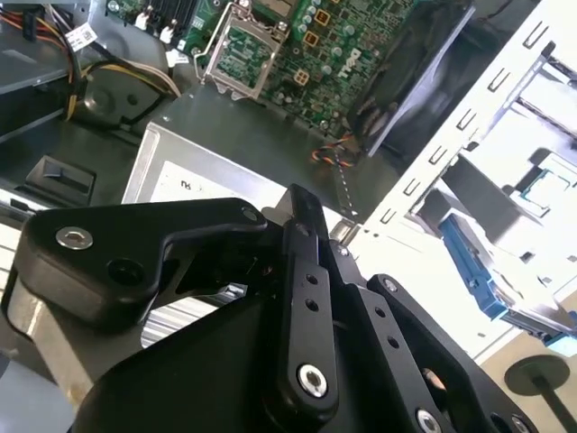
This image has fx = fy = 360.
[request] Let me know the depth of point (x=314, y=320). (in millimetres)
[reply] 77 millimetres
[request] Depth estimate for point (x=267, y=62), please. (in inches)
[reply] 12.0 inches
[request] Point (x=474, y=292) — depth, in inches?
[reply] 11.5 inches
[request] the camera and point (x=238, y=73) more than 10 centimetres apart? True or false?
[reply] true
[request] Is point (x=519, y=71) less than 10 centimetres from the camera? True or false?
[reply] false
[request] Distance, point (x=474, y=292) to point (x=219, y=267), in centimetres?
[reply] 26.1 centimetres
